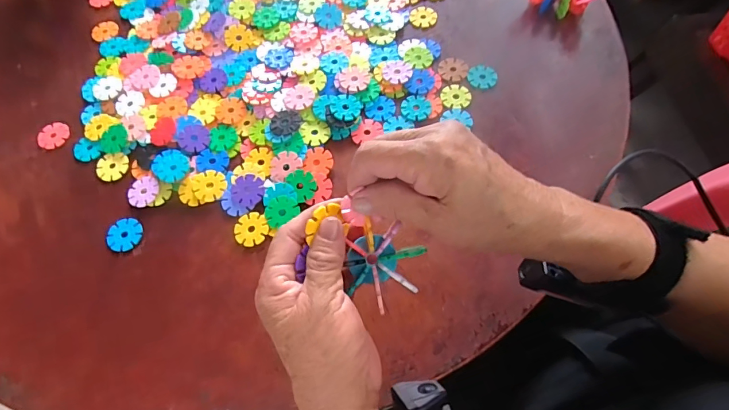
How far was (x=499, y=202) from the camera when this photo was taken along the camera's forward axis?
0.731 ft

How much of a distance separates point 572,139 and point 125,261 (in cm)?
43.0

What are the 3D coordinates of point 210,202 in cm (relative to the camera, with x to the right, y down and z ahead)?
(-14.6, -0.2, 39.7)

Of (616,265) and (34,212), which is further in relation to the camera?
(34,212)

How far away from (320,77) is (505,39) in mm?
211

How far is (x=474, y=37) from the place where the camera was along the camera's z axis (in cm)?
47.9

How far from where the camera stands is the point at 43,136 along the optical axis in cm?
43.8

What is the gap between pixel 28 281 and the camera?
0.369m

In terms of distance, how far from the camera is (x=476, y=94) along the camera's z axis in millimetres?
444

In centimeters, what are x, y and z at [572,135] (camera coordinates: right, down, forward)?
(19.8, -6.6, 41.3)

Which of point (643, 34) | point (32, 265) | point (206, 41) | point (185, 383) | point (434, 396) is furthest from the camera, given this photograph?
point (643, 34)

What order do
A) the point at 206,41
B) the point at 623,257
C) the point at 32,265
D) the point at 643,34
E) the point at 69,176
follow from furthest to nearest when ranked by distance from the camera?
the point at 643,34 > the point at 206,41 > the point at 69,176 > the point at 32,265 > the point at 623,257

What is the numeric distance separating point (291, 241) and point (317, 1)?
1.158ft

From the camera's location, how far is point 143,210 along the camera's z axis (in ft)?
1.305

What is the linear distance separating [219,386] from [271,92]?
283 mm

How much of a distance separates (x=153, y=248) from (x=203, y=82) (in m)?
0.188

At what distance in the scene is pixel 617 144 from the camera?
40.4 cm

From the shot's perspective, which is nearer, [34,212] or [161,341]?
[161,341]

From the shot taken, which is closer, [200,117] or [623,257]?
[623,257]

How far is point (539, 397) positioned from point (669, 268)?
6.53 inches

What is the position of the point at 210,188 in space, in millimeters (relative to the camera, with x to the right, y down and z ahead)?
(-147, -16, 400)

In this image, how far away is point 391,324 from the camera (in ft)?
1.135

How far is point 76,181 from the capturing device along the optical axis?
0.417 meters
